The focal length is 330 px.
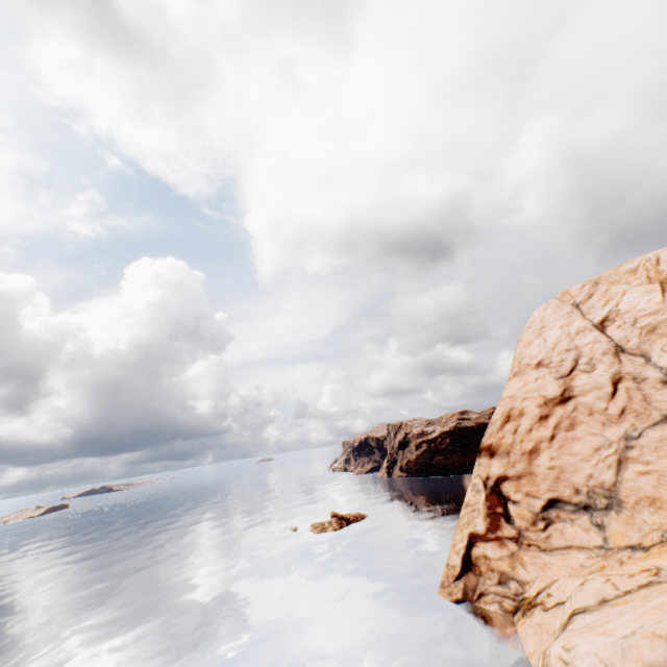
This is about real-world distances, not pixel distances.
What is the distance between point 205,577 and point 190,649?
54.6 ft

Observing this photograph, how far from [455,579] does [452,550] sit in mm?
2796

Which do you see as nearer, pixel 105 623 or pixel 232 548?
pixel 105 623

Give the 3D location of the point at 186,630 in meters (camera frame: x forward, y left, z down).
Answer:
(30.38, 13.43, 27.01)

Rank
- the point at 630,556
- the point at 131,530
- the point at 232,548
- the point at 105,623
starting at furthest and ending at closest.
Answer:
the point at 131,530
the point at 232,548
the point at 105,623
the point at 630,556

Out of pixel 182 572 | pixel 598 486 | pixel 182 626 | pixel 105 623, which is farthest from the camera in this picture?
pixel 182 572

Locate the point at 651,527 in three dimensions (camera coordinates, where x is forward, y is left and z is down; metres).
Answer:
(24.47, -23.36, 14.26)

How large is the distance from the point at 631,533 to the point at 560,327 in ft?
68.6

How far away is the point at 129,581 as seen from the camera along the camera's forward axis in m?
45.4

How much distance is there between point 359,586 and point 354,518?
24.6m

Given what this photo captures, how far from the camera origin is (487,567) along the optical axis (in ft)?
93.7

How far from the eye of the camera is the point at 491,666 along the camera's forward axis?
67.1ft

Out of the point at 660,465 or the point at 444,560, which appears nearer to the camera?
the point at 660,465

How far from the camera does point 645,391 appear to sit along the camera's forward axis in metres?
28.9

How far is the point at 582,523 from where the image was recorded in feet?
96.4

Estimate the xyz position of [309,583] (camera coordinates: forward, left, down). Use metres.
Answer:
(36.06, 2.65, 26.99)

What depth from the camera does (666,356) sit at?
27.9 metres

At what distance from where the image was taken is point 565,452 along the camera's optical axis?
1275 inches

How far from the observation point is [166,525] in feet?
259

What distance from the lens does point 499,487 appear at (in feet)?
117

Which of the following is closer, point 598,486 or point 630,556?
point 630,556

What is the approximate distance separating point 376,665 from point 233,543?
40938 mm

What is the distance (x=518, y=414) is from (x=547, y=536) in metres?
12.0
